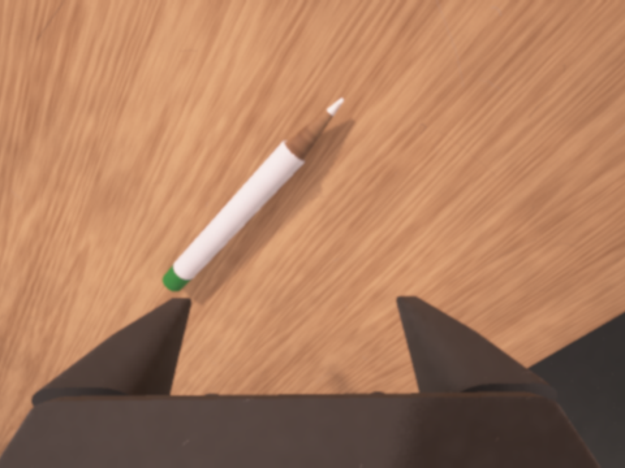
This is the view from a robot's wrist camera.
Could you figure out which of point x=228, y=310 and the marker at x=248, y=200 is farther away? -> point x=228, y=310
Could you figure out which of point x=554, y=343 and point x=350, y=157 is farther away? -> point x=554, y=343
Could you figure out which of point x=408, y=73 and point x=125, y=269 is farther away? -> point x=125, y=269
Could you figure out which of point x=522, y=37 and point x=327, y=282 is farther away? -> point x=327, y=282
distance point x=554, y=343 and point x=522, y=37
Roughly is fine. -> around 21 centimetres
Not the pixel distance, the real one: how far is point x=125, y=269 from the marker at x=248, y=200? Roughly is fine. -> around 10 centimetres
